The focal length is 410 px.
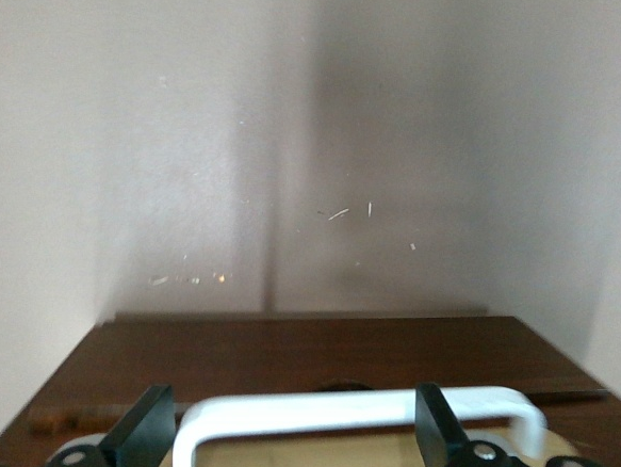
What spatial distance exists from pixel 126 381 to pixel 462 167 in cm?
27.1

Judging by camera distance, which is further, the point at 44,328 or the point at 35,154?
the point at 44,328

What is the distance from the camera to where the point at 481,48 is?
0.29 meters

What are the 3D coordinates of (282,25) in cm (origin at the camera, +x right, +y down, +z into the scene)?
(-1.8, -13.9, 27.6)

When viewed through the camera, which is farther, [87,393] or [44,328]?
[44,328]

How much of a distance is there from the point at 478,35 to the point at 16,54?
308mm

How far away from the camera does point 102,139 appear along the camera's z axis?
0.28m

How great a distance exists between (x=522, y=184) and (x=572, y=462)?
0.27 m

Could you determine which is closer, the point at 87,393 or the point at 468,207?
the point at 87,393

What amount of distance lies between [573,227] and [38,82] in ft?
1.35

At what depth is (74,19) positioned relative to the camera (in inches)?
10.31

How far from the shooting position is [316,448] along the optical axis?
0.609 ft

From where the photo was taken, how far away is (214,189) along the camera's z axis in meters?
0.30

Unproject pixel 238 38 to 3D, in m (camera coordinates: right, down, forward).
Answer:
(-0.048, -0.129, 0.275)

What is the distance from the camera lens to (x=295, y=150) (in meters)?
0.30

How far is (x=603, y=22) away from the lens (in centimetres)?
30.0

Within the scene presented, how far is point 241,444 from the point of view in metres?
0.19
